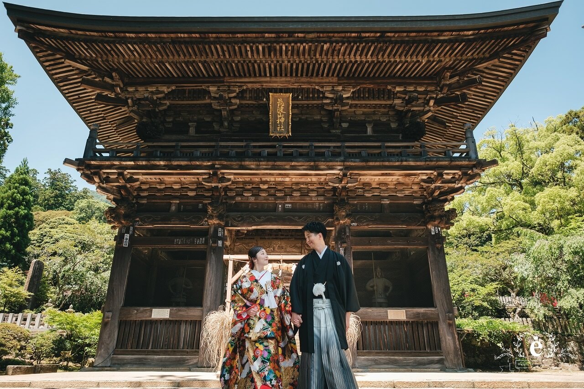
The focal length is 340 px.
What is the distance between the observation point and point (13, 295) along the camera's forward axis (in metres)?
21.0

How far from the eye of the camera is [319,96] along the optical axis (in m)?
9.38

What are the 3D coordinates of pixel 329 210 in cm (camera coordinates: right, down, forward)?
(100, 42, 904)

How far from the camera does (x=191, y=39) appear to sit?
25.9 ft

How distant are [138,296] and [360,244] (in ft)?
20.3

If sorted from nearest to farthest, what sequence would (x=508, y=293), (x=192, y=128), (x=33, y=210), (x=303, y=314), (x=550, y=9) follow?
1. (x=303, y=314)
2. (x=550, y=9)
3. (x=192, y=128)
4. (x=508, y=293)
5. (x=33, y=210)

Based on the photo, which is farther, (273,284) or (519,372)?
(519,372)

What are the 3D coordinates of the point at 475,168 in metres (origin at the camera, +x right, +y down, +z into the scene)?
(4.37, -0.61, 8.11)

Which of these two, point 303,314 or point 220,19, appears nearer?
point 303,314

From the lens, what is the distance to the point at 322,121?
32.3 feet

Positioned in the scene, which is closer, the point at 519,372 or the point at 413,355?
the point at 413,355

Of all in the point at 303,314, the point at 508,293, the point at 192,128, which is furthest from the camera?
the point at 508,293

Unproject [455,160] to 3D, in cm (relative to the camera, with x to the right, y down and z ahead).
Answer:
(383, -80, 799)

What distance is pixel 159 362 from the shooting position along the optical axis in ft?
25.7

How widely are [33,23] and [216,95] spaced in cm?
417

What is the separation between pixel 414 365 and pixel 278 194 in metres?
5.19

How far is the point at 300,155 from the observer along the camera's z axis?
32.2 feet

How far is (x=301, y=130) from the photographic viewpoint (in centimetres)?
989

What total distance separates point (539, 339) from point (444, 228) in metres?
8.80

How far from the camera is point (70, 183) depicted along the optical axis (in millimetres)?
54406

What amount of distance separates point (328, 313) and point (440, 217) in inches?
251

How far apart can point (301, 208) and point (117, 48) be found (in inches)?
233

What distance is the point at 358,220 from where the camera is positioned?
8797 mm
